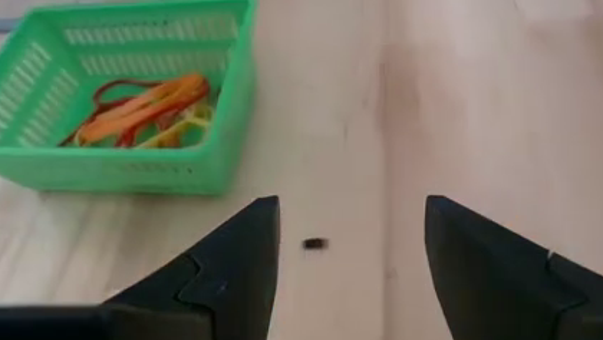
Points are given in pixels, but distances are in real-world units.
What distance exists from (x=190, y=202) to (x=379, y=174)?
0.10 m

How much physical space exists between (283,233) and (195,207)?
0.05 meters

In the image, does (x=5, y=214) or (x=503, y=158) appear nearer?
(x=503, y=158)

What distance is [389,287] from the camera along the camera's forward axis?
8.42 inches

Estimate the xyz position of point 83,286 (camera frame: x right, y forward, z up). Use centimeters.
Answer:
(-11.0, 24.2, -5.9)

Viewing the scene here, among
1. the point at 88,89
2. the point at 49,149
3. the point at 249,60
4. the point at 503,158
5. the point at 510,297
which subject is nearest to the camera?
the point at 510,297

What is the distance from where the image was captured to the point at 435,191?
0.24 m

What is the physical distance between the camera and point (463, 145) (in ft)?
0.81

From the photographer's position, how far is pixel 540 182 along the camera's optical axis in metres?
0.23

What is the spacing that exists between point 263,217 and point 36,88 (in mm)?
259

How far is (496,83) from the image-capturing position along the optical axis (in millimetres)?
267

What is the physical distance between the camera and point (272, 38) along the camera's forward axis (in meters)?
0.32

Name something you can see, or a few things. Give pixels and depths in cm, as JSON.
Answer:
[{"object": "green tray", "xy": [108, 92], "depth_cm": 31.7}]

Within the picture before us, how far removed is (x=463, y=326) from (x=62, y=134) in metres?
0.29

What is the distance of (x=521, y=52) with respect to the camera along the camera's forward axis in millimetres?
277

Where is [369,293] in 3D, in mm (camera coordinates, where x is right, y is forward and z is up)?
(31, 214, -56)

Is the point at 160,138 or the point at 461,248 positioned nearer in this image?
the point at 461,248

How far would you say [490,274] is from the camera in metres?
0.08
